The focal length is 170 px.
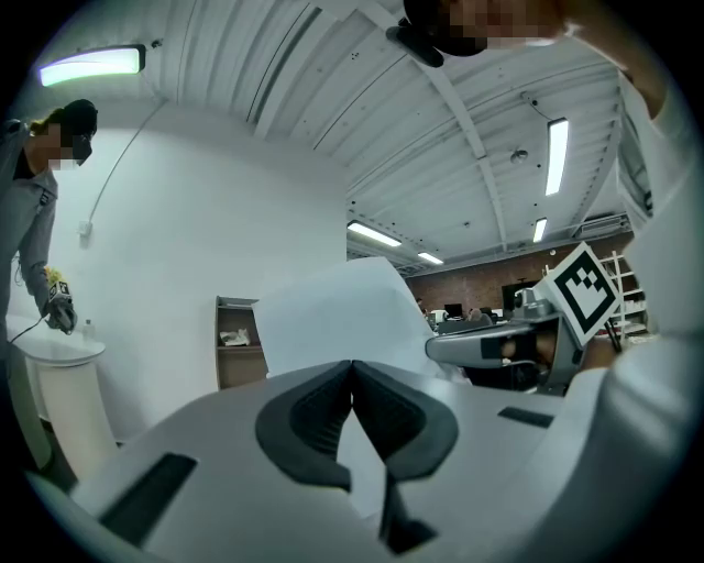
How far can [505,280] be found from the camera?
145.66 inches

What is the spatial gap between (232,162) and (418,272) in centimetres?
535.8

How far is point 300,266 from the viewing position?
1223 mm

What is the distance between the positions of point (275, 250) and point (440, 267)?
16.755ft

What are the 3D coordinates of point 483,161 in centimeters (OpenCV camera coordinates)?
(138.2, -125.9, 123.1)

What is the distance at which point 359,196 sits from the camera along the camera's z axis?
2.307 metres

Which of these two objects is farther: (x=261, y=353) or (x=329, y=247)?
(x=329, y=247)

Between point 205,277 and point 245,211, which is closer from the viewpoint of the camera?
point 205,277

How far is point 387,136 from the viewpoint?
1.352 m

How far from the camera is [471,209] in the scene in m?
2.398

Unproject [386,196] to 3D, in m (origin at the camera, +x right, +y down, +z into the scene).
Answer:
(0.527, -1.268, 2.287)

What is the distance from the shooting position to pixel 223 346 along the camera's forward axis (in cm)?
71.3

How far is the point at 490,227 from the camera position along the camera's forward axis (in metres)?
2.829

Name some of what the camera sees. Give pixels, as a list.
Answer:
- white sheet (329, 312)

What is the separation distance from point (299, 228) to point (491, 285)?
5249 millimetres

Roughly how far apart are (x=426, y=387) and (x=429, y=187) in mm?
2625

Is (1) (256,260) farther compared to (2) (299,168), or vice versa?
(2) (299,168)

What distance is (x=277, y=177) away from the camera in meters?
1.182
